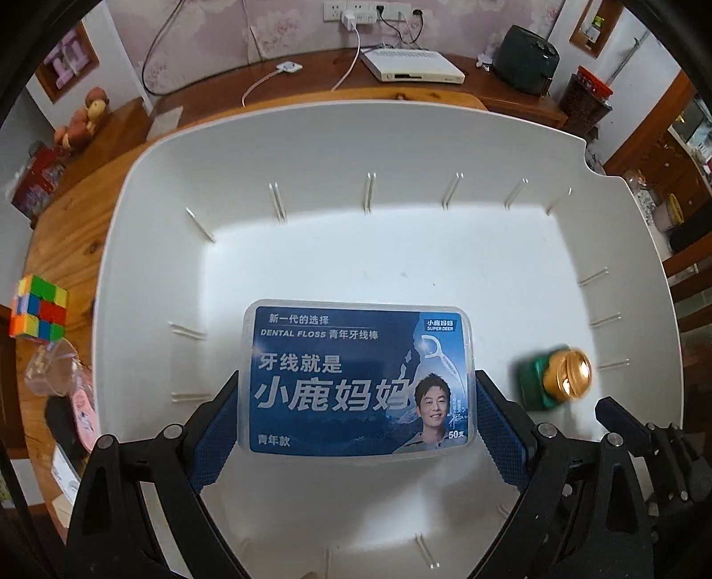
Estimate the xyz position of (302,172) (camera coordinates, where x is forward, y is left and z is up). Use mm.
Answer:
(142, 31, 71)

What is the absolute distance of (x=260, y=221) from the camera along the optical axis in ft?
0.57

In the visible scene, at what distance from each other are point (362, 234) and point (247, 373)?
122 mm

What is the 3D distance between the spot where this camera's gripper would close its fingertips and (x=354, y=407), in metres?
0.04

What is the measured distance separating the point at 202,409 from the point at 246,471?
88 mm

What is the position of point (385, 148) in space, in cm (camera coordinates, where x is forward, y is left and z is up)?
(13.3, -1.5, 8.2)

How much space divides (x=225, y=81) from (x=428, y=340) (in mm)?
1105

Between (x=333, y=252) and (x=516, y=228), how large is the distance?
14.8 cm

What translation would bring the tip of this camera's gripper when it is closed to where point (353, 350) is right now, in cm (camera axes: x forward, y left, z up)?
(-3.8, 0.1, 1.7)

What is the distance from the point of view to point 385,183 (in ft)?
0.53

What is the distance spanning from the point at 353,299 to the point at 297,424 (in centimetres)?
9.5

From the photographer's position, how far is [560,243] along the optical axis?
18.9cm

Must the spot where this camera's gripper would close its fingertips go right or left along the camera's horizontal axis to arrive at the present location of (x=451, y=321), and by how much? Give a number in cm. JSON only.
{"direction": "right", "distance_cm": 3.6}

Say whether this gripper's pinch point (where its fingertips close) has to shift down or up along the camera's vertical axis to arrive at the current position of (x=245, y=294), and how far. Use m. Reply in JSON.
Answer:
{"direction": "up", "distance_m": 0.037}

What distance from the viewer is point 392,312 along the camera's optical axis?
0.10m

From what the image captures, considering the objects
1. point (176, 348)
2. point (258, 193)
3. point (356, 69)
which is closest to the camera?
point (176, 348)

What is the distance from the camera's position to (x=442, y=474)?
13.7cm

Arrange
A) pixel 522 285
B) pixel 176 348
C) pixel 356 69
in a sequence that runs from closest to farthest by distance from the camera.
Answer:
pixel 176 348
pixel 522 285
pixel 356 69

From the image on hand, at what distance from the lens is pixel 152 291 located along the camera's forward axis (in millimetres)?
106

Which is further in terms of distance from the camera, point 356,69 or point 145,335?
point 356,69

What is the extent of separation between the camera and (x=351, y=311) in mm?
96

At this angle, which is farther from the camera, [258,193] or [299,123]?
[258,193]

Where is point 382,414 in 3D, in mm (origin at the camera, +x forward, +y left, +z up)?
(86, -9, -39)

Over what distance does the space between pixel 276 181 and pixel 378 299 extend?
9.3 centimetres

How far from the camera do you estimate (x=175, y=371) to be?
0.377ft

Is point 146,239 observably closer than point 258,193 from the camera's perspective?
Yes

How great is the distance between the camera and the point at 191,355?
0.14 meters
